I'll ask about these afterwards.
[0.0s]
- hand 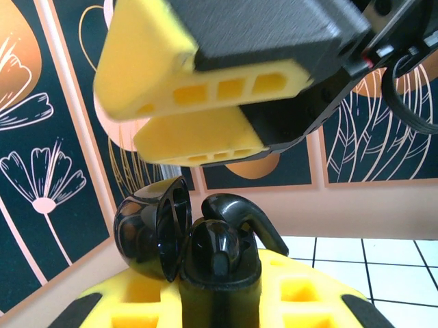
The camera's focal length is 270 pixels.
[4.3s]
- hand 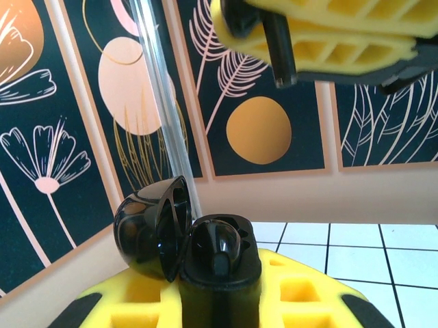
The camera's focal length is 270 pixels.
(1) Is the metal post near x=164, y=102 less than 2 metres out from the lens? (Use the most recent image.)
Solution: yes
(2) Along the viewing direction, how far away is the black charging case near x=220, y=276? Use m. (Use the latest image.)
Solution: 0.059 metres
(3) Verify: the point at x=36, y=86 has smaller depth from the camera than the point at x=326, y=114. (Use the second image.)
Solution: yes
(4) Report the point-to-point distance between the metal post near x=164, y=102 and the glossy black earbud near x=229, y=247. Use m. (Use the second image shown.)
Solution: 0.758 metres
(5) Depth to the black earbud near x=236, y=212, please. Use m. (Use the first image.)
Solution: 0.083 metres
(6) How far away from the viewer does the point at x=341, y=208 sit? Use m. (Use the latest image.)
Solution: 0.680 metres
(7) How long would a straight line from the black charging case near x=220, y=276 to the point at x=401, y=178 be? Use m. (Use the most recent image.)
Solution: 0.688 metres
